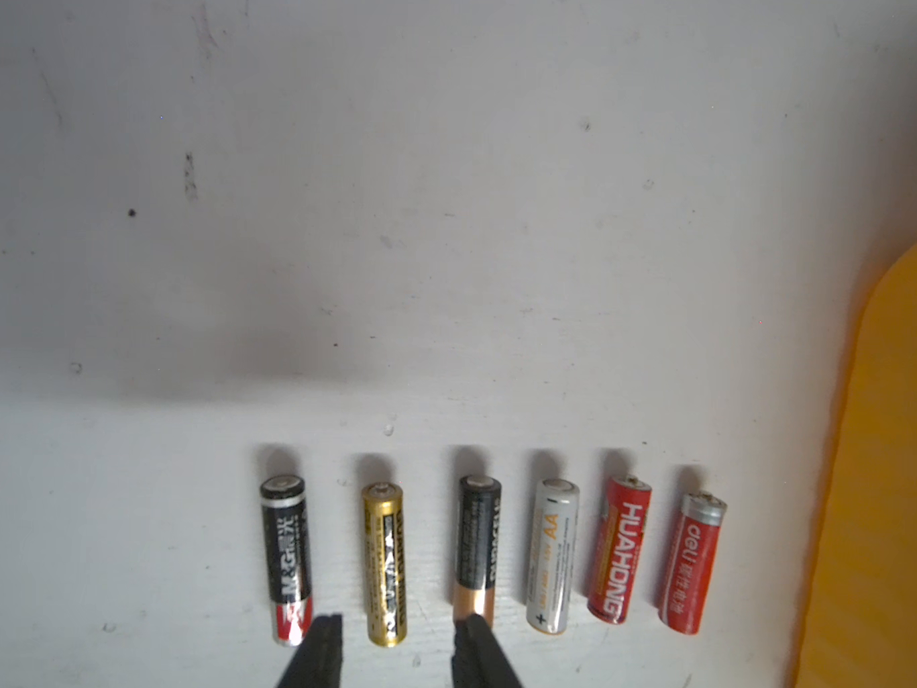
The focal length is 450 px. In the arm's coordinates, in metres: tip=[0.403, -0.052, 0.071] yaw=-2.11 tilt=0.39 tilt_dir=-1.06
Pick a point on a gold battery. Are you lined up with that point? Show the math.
Gold battery: at (386, 564)
Spot straight below the gripper: (373, 534)
Error right in the image ~ 0.004 m
Error up in the image ~ -0.010 m
Image right, in the arm's axes = (cos(yaw), sin(yaw)) = (cos(-2.11), sin(-2.11)) = (-0.513, -0.858)
Image up, in the arm's axes = (-sin(yaw), cos(yaw)) = (0.858, -0.513)
Move = error right * image right + error up * image up = 0.004 * (-0.513, -0.858) + (-0.010) * (0.858, -0.513) = (-0.011, 0.002) m
Target = tip + move = (0.403, -0.052) + (-0.011, 0.002) = (0.392, -0.050) m
Distance to move = sqrt((-0.011)**2 + 0.002**2) = 0.011 m
Lined up (within 0.02 m)? 0.011 < 0.02, so yes
